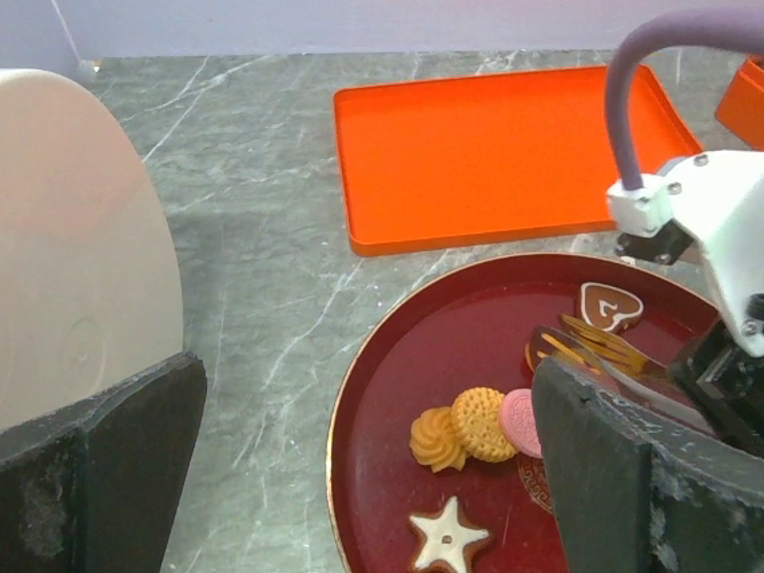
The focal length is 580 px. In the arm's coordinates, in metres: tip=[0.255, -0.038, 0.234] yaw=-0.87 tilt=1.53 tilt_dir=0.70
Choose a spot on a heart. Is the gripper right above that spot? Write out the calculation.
Heart: at (609, 305)
Where the gripper would land: (376, 558)
Offset right in the image ≈ 0.164 m
Offset up in the image ≈ 0.166 m
Image right, in the arm's axes = (cos(yaw), sin(yaw)) = (cos(-0.87), sin(-0.87)) = (0.645, -0.764)
Image up, in the arm's axes = (-sin(yaw), cos(yaw)) = (0.764, 0.645)
Move = offset right × image right + offset up × image up = 0.164 × (0.645, -0.764) + 0.166 × (0.764, 0.645) = (0.233, -0.018) m
Goal = tip + move = (0.255, -0.038) + (0.233, -0.018) = (0.488, -0.056) m
Length of the move = √(0.233² + (-0.018)²) = 0.234 m
Lined up (within 0.02 m)? 0.234 ≥ 0.02, so no
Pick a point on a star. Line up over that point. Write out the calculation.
Star: at (452, 538)
Where the gripper would land: (376, 558)
Offset right in the image ≈ 0.042 m
Offset up in the image ≈ 0.008 m
Image right, in the arm's axes = (cos(yaw), sin(yaw)) = (cos(-0.87), sin(-0.87)) = (0.645, -0.764)
Image up, in the arm's axes = (-sin(yaw), cos(yaw)) = (0.764, 0.645)
Move = offset right × image right + offset up × image up = 0.042 × (0.645, -0.764) + 0.008 × (0.764, 0.645) = (0.033, -0.027) m
Goal = tip + move = (0.255, -0.038) + (0.033, -0.027) = (0.288, -0.065) m
Length of the move = √(0.033² + (-0.027)²) = 0.043 m
Lined up before the move (within 0.02 m)? 0.043 ≥ 0.02, so no
